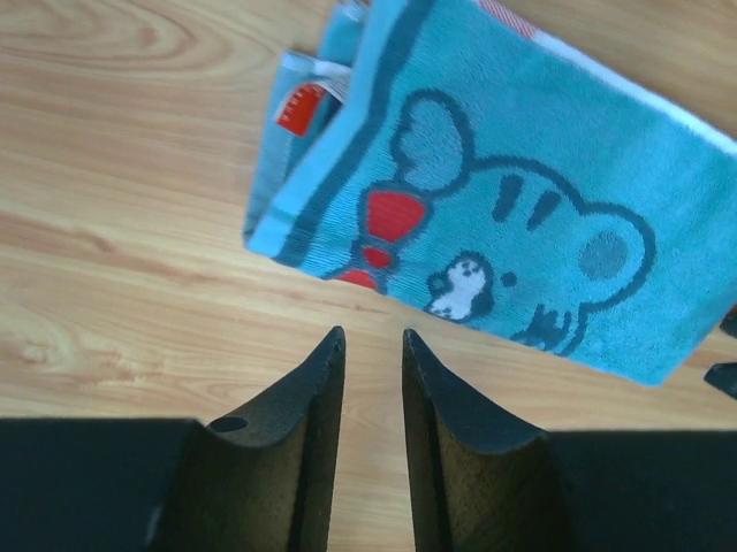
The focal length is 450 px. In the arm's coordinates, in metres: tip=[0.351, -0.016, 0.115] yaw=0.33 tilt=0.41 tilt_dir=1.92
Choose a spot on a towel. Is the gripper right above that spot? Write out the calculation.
Towel: at (495, 183)
Spot straight below the gripper: (375, 255)
Offset right in the picture ≈ 0.056 m
Offset up in the picture ≈ 0.031 m
Picture right, in the arm's axes = (cos(yaw), sin(yaw)) = (cos(0.33), sin(0.33)) = (0.946, 0.324)
Picture up, in the arm's axes = (-sin(yaw), cos(yaw)) = (-0.324, 0.946)
Move = offset right × picture right + offset up × picture up = 0.056 × (0.946, 0.324) + 0.031 × (-0.324, 0.946) = (0.043, 0.047) m
Target = tip + move = (0.351, -0.016) + (0.043, 0.047) = (0.394, 0.031) m
Distance to move = √(0.043² + 0.047²) = 0.064 m
Lined up (within 0.02 m)? 0.064 ≥ 0.02, so no
